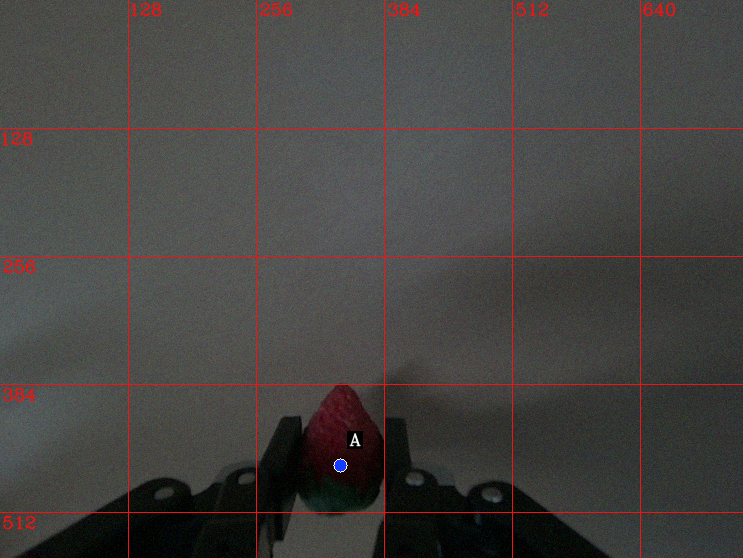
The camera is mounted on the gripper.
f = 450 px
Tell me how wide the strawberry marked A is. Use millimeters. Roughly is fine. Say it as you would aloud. twenty-six millimetres
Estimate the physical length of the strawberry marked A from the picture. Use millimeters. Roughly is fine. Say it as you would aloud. thirty-nine millimetres
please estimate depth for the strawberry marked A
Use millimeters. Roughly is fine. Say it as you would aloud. one hundred thirty-three millimetres
